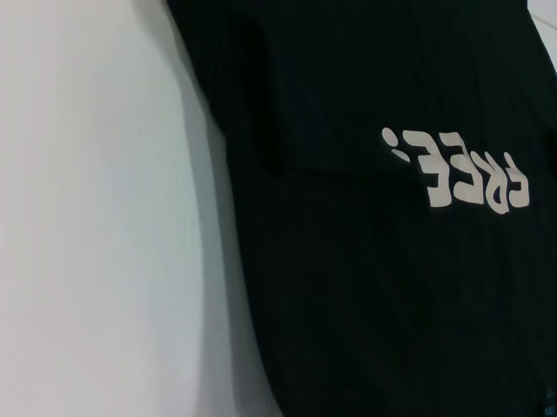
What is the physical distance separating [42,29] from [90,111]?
36 millimetres

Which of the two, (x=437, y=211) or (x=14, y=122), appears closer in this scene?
(x=14, y=122)

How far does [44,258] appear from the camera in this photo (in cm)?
17.2

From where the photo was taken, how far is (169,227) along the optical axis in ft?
0.675

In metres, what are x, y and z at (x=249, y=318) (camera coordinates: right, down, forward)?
(-0.009, 0.043, 0.214)

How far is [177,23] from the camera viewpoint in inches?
9.72

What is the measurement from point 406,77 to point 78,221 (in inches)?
10.22

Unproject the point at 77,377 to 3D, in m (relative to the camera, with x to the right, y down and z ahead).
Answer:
(-0.061, 0.051, 0.166)

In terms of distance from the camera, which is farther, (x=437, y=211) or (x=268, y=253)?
(x=437, y=211)

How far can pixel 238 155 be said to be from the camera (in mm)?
236

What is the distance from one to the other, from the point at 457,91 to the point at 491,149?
0.052 m

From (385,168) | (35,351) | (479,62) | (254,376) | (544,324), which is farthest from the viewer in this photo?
(479,62)

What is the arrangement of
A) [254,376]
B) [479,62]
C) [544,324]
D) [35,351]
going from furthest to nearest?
[479,62] > [544,324] > [254,376] > [35,351]

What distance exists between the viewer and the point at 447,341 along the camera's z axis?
284mm

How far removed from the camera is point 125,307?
18.3cm

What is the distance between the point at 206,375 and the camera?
19.4 centimetres

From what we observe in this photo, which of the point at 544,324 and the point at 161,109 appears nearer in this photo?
the point at 161,109

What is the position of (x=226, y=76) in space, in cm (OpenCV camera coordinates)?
(-2.1, -6.4, 24.9)

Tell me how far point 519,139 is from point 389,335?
276 millimetres

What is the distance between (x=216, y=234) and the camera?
0.717 ft

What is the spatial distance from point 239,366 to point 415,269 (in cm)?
12.5

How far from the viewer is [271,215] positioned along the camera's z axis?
0.235 meters

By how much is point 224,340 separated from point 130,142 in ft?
0.281
